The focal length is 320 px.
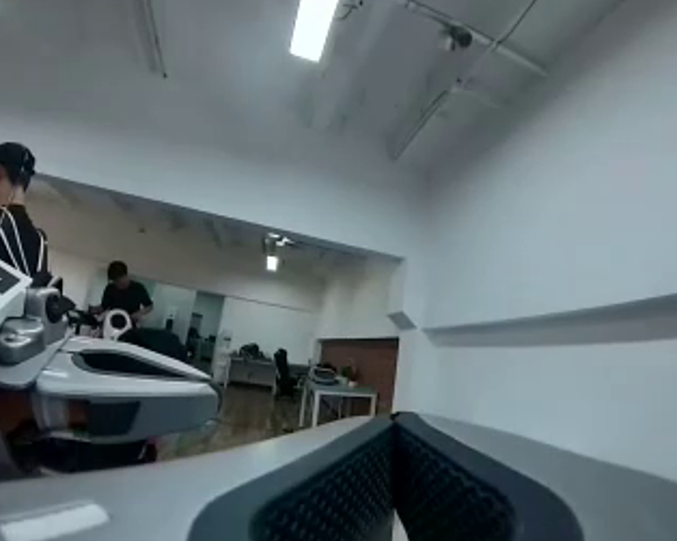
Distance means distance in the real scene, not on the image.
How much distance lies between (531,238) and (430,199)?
160.8cm

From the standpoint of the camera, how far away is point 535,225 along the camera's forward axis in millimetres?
1630

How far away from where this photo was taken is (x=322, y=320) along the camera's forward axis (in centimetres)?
586.9

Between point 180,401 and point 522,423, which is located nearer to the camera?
point 180,401

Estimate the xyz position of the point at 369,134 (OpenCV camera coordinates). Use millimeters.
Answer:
(294, -1408, 3197)

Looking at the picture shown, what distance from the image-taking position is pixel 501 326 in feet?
6.478

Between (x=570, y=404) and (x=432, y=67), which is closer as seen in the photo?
(x=570, y=404)

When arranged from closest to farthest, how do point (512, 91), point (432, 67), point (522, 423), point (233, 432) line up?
1. point (522, 423)
2. point (512, 91)
3. point (432, 67)
4. point (233, 432)

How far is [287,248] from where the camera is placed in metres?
5.610

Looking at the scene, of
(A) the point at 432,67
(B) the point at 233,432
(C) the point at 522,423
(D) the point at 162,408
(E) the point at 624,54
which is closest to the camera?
(D) the point at 162,408

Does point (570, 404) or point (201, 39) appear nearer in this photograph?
point (570, 404)

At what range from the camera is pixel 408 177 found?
3241mm

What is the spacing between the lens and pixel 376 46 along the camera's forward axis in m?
2.102

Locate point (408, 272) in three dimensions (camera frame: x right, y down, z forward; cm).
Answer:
(65.3, 2.3, 299.5)

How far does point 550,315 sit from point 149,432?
1.758 metres

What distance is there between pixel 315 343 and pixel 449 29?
17.455 feet

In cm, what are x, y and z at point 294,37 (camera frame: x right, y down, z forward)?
(-30.5, -134.9, 167.0)

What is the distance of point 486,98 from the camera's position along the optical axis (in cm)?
201.2

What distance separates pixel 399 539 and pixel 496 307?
1421 millimetres

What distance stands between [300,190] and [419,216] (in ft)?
3.929

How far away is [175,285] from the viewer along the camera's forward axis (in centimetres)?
556.9

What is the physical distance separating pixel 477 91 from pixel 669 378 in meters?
2.136

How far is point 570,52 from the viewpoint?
1442mm
